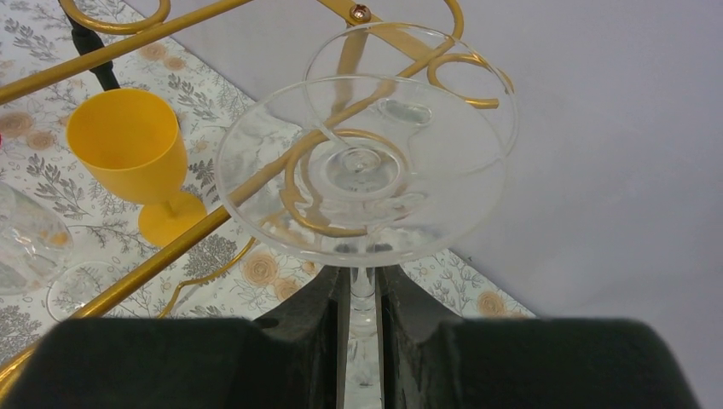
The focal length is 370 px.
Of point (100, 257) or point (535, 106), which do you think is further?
point (100, 257)

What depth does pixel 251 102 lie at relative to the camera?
1.793 feet

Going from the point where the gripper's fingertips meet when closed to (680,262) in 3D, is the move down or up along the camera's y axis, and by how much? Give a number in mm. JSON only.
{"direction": "down", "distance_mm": 28}

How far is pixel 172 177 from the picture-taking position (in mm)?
325

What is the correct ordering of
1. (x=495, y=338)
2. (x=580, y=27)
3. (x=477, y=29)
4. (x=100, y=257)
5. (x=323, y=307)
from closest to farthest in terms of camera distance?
(x=495, y=338)
(x=323, y=307)
(x=580, y=27)
(x=477, y=29)
(x=100, y=257)

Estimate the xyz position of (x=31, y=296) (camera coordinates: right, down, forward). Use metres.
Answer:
(-0.338, 0.090, 0.370)

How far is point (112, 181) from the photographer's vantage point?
29.3 centimetres

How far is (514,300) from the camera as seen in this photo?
1.583ft

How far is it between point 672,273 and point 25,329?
0.609 meters

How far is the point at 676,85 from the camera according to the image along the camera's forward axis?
0.233 metres

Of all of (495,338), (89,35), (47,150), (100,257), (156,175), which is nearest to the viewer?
(495,338)

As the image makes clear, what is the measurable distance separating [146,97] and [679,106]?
0.407 meters

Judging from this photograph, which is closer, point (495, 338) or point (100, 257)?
point (495, 338)

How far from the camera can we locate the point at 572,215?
0.347 m

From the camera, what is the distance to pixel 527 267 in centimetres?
43.6

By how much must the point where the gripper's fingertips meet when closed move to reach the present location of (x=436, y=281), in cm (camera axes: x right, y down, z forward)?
(9.3, 7.5, 32.3)

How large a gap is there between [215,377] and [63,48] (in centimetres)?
69.2

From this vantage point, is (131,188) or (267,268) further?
(267,268)

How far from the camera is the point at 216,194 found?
46.6 cm

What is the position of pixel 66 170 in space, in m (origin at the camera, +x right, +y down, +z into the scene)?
(-0.360, -0.046, 0.439)

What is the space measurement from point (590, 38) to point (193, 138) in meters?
0.460

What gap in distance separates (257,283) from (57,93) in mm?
378

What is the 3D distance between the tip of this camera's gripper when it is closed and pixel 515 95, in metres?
0.225

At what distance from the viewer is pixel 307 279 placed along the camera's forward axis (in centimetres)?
43.8

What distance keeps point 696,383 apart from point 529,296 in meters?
0.181

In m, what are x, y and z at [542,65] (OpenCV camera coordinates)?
(0.133, -0.107, 0.274)

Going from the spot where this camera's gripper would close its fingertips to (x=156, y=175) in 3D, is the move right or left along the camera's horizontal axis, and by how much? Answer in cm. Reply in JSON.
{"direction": "left", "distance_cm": 17.3}
